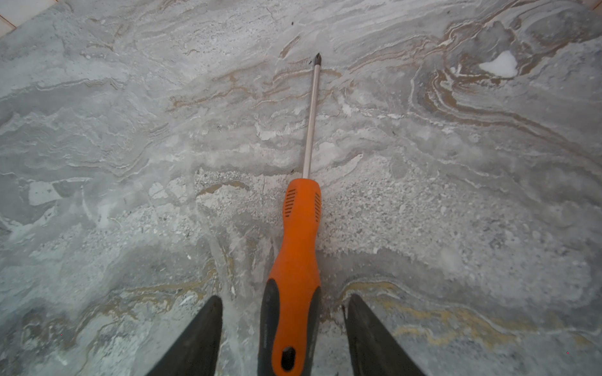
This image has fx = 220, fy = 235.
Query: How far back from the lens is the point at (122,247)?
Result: 0.147 m.
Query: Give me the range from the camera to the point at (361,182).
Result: 0.144 m.
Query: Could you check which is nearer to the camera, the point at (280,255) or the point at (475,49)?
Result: The point at (280,255).
